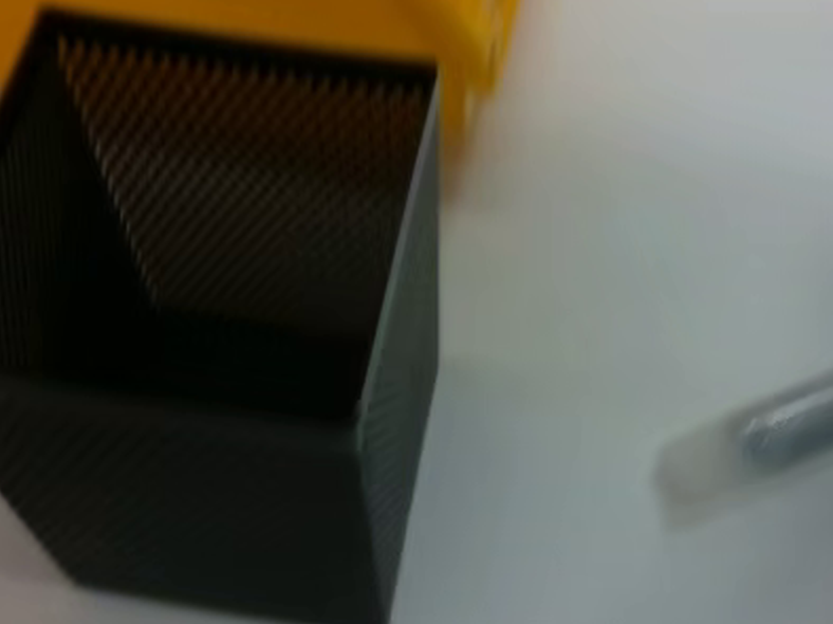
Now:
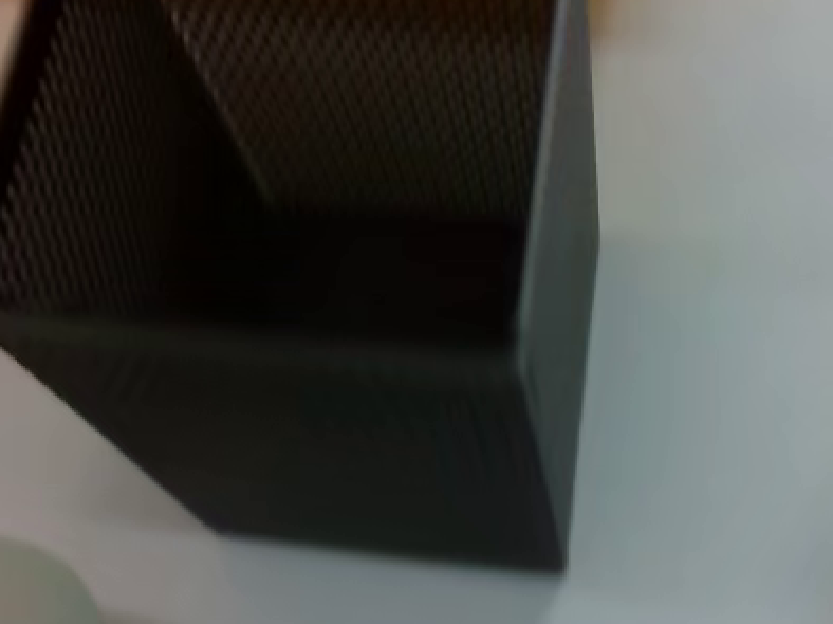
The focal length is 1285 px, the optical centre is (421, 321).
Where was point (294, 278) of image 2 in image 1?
[168, 364]
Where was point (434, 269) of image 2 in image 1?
[293, 367]
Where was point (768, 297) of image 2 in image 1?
[575, 413]
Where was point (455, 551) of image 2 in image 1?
[290, 613]
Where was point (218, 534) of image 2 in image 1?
[77, 588]
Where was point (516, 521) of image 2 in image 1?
[345, 586]
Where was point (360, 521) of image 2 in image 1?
[209, 580]
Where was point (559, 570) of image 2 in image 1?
out of view
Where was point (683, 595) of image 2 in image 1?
out of view
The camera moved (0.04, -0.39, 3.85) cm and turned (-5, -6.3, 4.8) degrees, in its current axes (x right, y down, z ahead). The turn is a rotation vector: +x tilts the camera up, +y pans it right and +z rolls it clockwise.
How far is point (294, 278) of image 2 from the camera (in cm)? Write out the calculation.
Match in image 1: (168, 364)
Lens distortion: small
With the camera's turn undone = (168, 364) rotated by (5, 6.3, -4.8) degrees = (312, 267)
Shift in x = 312 - 294 = 18 px
Pixels from centre = 312 - 421 = -109 px
Depth = (focal length * move right - pixels from centre * move ahead) / shift = (1285 * 0.04 - (-109) * 3.85) / 18 = (51.4 - (-419.65)) / 18 = 471.05 / 18 = 26.2 cm
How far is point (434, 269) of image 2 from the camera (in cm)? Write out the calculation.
Match in image 1: (293, 367)
Lens distortion: small
With the camera's turn undone = (293, 367) rotated by (5, 6.3, -4.8) degrees = (434, 259)
Shift in y = 259 - 269 = -10 px
Pixels from centre = 259 - 321 = -62 px
Depth = (focal length * move down - pixels from centre * move ahead) / shift = (1285 * (-0.39) - (-62) * 3.85) / (-10) = (-501.15 - (-238.7)) / (-10) = -262.45 / (-10) = 26.2 cm
